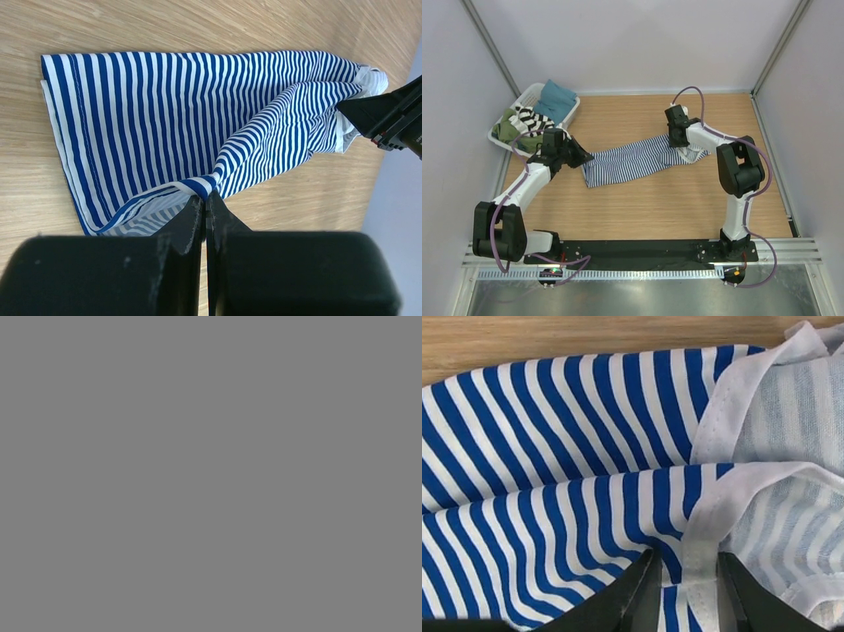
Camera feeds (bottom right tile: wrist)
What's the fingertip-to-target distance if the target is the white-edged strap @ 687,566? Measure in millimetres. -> 4 mm
